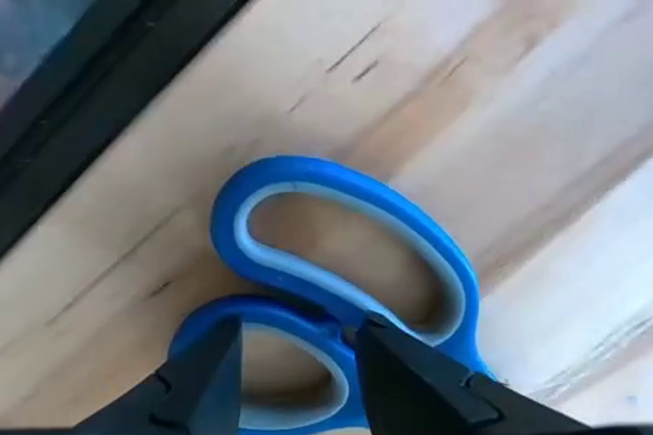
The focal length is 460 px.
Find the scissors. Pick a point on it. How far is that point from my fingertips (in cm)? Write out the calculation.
Where the fingertips would meet: pixel (307, 334), depth ≈ 10.9 cm
Scissors: pixel (286, 174), depth ≈ 9.8 cm
Forward = object depth − fingertip depth = 9.8 − 10.9 = -1.1 cm
Right of the fingertips ≈ -0.6 cm
Down from the fingertips ≈ -3.6 cm
Total distance = √(forward² + right² + down²) = √((-1.1)² + (-0.6)² + (-3.6)²) = 3.8 cm
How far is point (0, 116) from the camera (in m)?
0.100
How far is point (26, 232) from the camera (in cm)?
10.8
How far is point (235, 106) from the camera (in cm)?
10.2
